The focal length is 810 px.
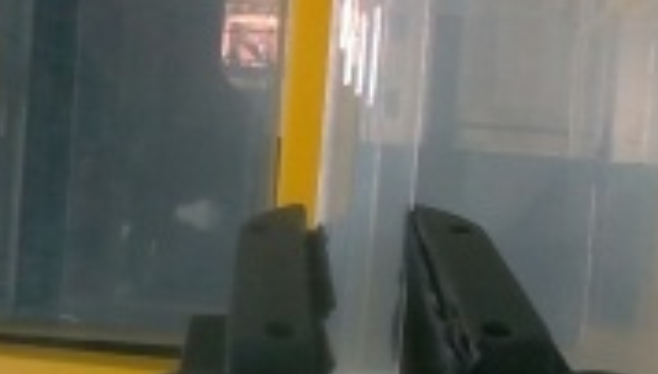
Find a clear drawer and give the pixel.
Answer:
[619,131]

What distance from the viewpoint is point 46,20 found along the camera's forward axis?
0.701ft

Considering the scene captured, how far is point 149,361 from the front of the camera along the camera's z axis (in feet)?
0.651

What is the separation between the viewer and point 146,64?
0.707 ft

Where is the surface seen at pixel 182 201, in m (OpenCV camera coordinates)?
(-0.040, 0.004, 0.214)

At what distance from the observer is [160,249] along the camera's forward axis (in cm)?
21.2

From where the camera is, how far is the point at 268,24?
217 millimetres

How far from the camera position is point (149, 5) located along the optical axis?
0.707ft

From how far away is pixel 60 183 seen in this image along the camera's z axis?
0.693 ft

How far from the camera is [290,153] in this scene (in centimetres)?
19.6

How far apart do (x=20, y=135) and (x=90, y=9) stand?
0.039 metres

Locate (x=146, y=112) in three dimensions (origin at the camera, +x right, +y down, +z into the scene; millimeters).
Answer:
(-50, -20, 215)
